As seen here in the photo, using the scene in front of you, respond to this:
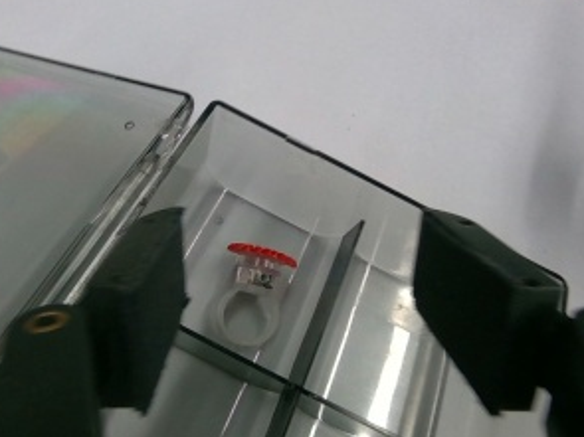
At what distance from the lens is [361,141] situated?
0.203 m

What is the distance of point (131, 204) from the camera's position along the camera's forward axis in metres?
0.107

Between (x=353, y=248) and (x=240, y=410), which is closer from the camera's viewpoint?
(x=240, y=410)

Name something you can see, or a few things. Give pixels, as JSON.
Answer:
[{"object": "ring", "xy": [254, 289]}]

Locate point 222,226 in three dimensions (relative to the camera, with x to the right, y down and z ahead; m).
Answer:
(-0.027, 0.003, 0.164)

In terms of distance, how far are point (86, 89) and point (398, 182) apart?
14.2 centimetres

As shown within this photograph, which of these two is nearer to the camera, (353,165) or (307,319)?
(307,319)

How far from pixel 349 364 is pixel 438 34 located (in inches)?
7.75

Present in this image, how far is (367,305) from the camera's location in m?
0.166

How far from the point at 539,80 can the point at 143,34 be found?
223 mm

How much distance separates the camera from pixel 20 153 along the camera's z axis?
0.504 feet

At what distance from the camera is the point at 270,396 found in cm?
14.1

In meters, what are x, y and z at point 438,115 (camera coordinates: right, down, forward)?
(0.074, -0.053, 0.224)

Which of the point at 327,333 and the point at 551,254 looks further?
the point at 551,254

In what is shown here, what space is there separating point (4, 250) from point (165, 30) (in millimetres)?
124

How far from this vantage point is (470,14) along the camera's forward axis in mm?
269

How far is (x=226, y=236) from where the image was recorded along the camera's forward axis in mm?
162

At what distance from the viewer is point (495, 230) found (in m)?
0.201
